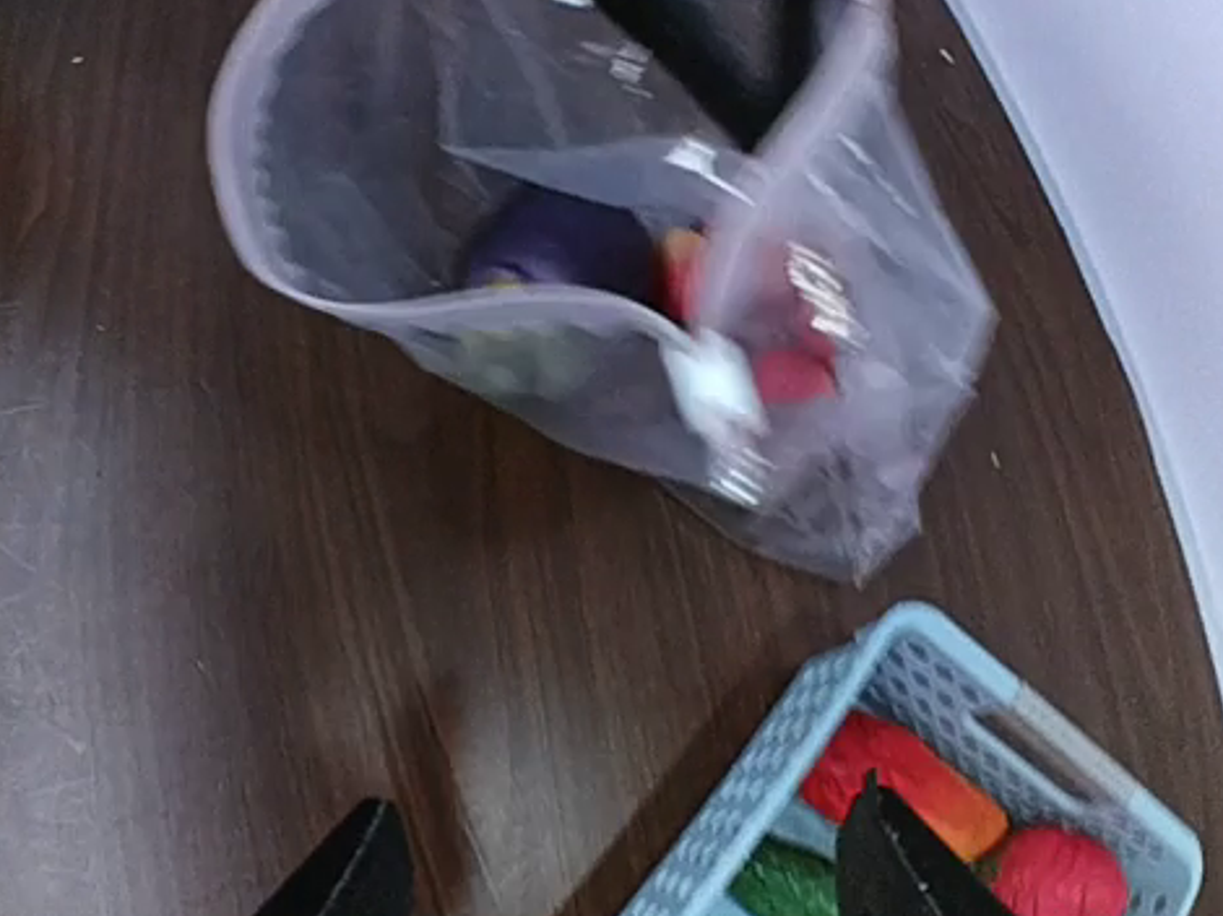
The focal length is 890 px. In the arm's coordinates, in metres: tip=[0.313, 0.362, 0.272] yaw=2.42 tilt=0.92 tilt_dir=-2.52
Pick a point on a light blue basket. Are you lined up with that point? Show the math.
Light blue basket: pixel (912, 670)
Where the gripper would land if lowered vertically: (444, 798)
Offset right in the image ≈ 0.175 m
Offset up in the image ≈ 0.045 m
Image right, in the arm's axes = (cos(yaw), sin(yaw)) = (cos(2.42), sin(2.42)) = (-0.751, 0.661)
Image up, in the arm's axes = (-sin(yaw), cos(yaw)) = (-0.661, -0.751)
Move = offset right × image right + offset up × image up = 0.175 × (-0.751, 0.661) + 0.045 × (-0.661, -0.751) = (-0.161, 0.082) m
New position = tip + move = (0.313, 0.362) + (-0.161, 0.082) = (0.152, 0.444) m
Length of the move = √((-0.161)² + 0.082²) = 0.181 m
Lined up (within 0.02 m)? 0.181 ≥ 0.02, so no
